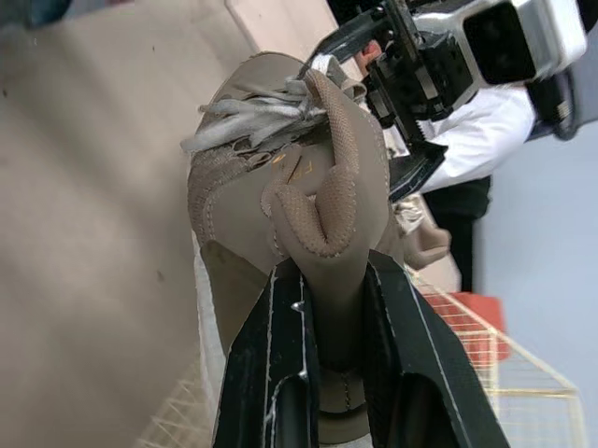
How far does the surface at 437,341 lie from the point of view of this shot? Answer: 2.5 inches
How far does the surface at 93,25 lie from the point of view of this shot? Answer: 10.9 inches
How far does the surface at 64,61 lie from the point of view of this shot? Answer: 10.0 inches
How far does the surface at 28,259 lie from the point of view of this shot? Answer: 8.4 inches
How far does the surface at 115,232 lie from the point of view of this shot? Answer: 10.1 inches
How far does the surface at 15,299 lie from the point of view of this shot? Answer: 8.1 inches
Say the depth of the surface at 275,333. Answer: 2.5 inches
